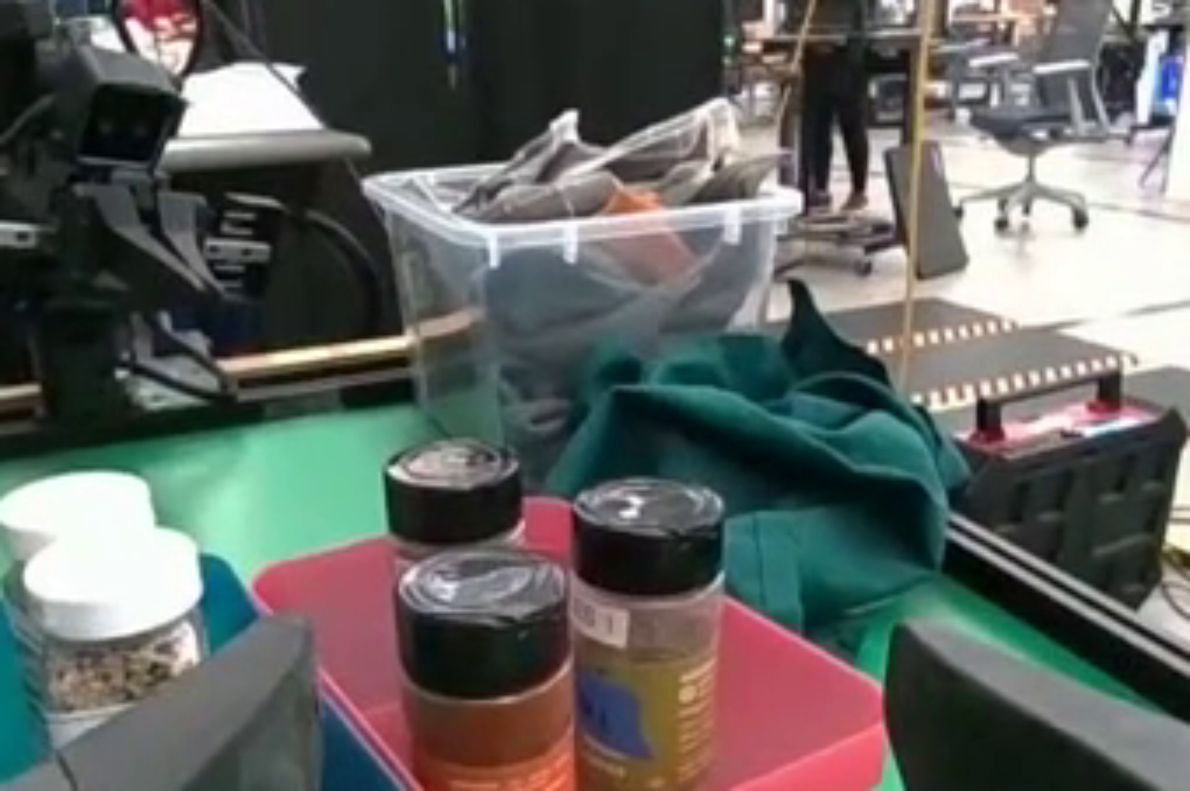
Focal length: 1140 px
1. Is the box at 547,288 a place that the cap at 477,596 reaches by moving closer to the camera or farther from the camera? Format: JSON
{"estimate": "farther"}
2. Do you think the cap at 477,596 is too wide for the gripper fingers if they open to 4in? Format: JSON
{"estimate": false}
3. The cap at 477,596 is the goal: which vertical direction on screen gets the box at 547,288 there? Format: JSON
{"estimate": "down"}
